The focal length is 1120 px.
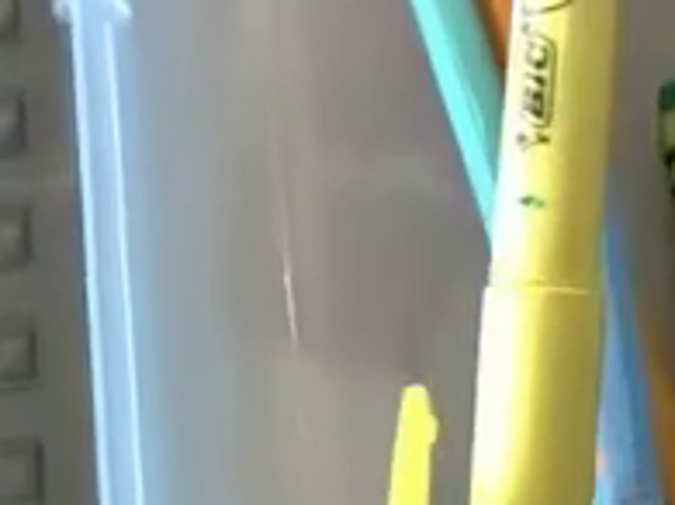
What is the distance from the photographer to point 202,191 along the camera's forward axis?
16.1 cm

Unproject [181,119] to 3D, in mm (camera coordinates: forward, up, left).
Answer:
(166, 18, 21)

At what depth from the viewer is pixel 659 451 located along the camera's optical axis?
0.393 ft

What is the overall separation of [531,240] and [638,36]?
0.055 meters

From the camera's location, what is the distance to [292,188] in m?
0.159

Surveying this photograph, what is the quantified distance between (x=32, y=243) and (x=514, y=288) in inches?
3.61

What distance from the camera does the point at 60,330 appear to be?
166 mm

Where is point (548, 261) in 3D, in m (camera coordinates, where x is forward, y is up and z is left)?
(0.100, -0.001, -0.019)

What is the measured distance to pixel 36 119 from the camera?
176 millimetres

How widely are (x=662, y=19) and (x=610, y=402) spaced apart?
54mm

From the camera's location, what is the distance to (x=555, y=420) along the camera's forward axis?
0.318ft

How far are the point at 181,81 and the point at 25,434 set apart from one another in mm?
54

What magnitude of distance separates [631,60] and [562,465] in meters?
0.066

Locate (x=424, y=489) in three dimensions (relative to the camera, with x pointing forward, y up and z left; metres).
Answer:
(0.140, -0.030, -0.011)

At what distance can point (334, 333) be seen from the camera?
0.497 feet

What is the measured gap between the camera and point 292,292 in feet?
0.508

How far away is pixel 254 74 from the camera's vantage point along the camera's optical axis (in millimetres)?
165
